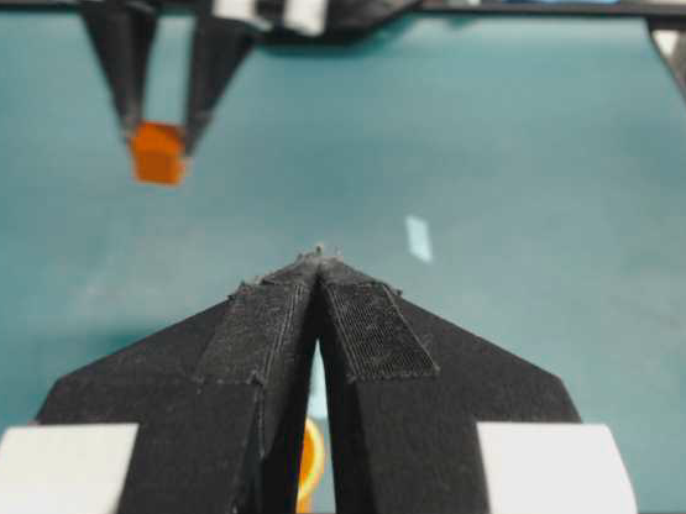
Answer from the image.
Which is nearer to the camera, would you say: the point at (639, 447) or the point at (660, 147)? Tell me briefly. Answer: That would be the point at (639, 447).
Assess if the point at (182, 38) is at a larger distance from the camera than the point at (386, 251). Answer: yes
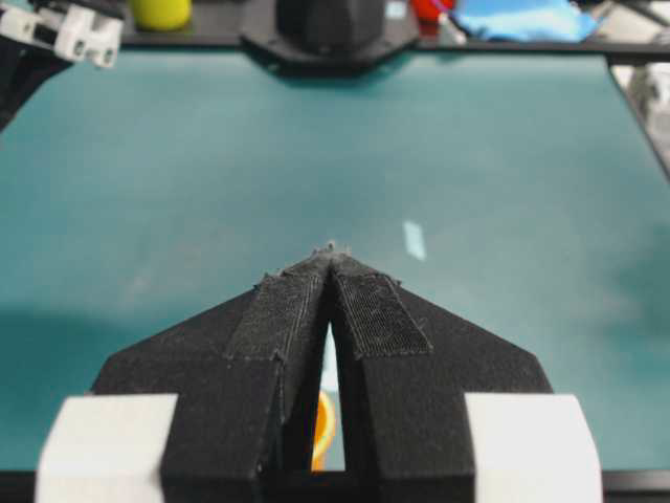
Which is nearer to the camera, would you say: the point at (530, 400) or the point at (168, 71)? Tell me briefly. Answer: That would be the point at (530, 400).
Assess if the point at (233, 331) is at a larger distance from the camera than the point at (402, 65). Answer: no
